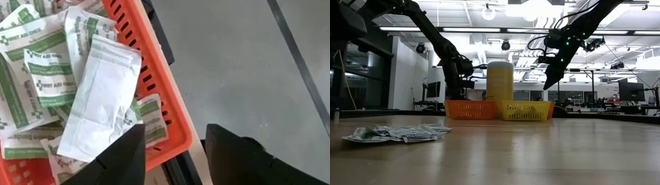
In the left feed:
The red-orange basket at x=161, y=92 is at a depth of 18.6 cm.
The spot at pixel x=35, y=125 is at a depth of 15.1 cm.
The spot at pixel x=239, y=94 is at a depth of 134.6 cm.
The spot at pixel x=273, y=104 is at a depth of 142.0 cm.
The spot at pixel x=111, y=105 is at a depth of 16.1 cm.
